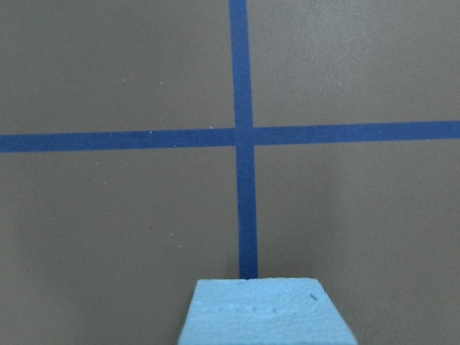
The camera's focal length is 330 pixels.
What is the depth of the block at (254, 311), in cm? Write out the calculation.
Actual size ~ 5.6 cm
Opposite edges: (188, 311), (337, 311)
Size in pixels = 337 - 188 = 149 px
Distance = focal length * actual size / size in pixels = 330 * 5.6 / 149 = 12.4 cm
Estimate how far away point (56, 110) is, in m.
0.185
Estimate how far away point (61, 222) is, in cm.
17.9
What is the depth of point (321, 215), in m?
0.177
